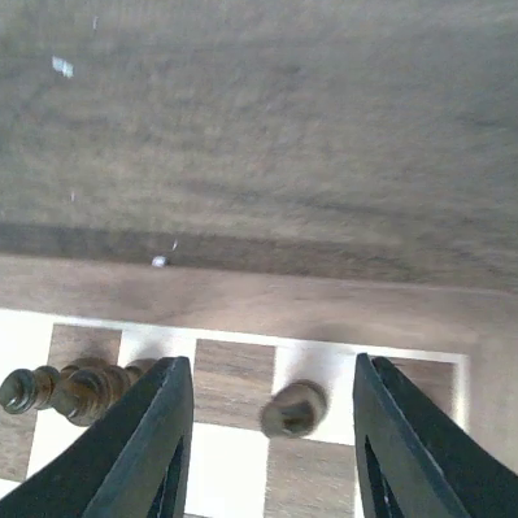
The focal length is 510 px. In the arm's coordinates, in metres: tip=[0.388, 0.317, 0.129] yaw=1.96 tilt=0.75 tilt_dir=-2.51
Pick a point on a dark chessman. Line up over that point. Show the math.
Dark chessman: at (295, 410)
Spot straight below the gripper: (325, 372)
Gap right in the picture: about -0.005 m
Gap up in the picture: about -0.009 m
Picture right, in the arm's axes = (cos(yaw), sin(yaw)) = (cos(1.96), sin(1.96)) = (-0.379, 0.925)
Picture up, in the arm's axes = (-sin(yaw), cos(yaw)) = (-0.925, -0.379)
Move = gap right * picture right + gap up * picture up = -0.005 * (-0.379, 0.925) + (-0.009) * (-0.925, -0.379) = (0.010, -0.001) m
New position = tip + move = (0.388, 0.317) + (0.010, -0.001) = (0.398, 0.316) m
Length of the move = sqrt(0.010^2 + (-0.001)^2) = 0.010 m
Lined up to begin with (within 0.02 m)? 0.010 < 0.02, so yes
